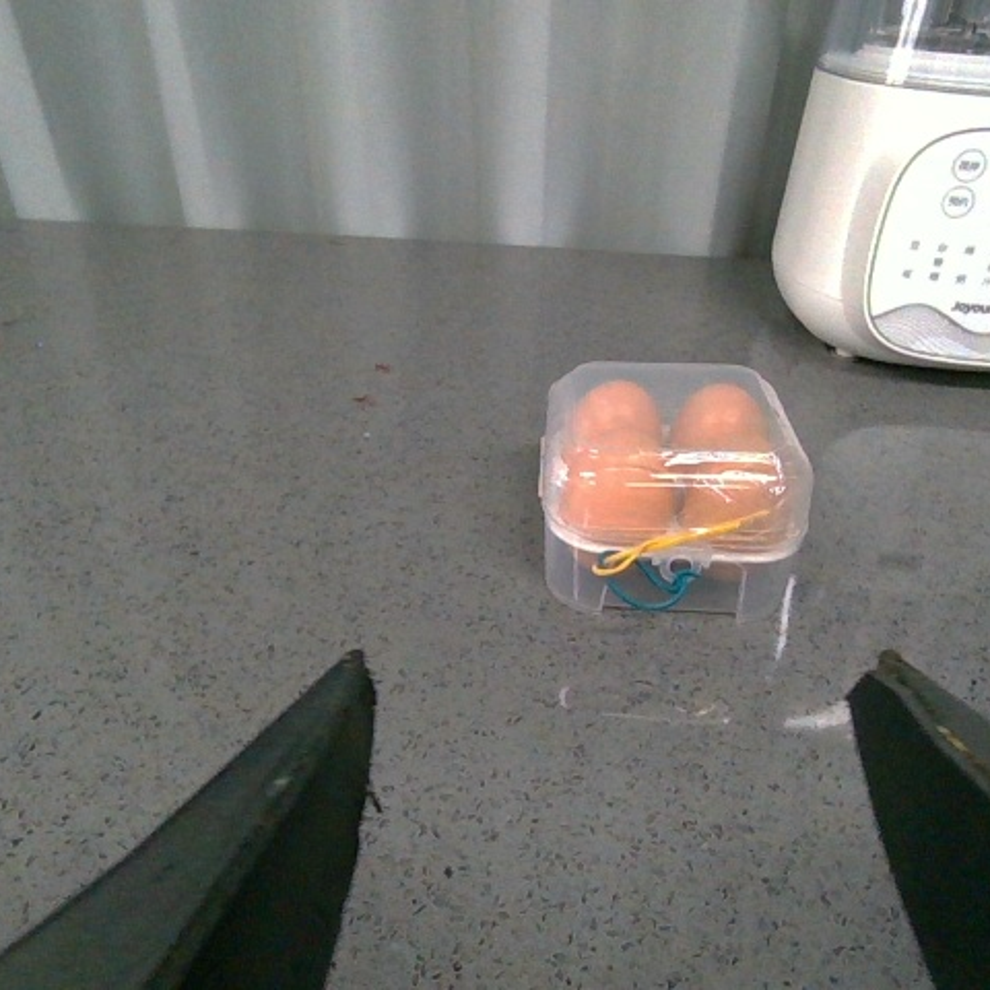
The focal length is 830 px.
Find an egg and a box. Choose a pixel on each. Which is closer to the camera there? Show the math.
Egg: pixel (613, 407), depth ≈ 34.3 cm
Box: pixel (677, 475), depth ≈ 30.0 cm
Depths: 30.0 < 34.3
Closer: box
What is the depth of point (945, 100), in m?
0.443
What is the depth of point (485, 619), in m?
0.314
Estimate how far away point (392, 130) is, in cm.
70.4
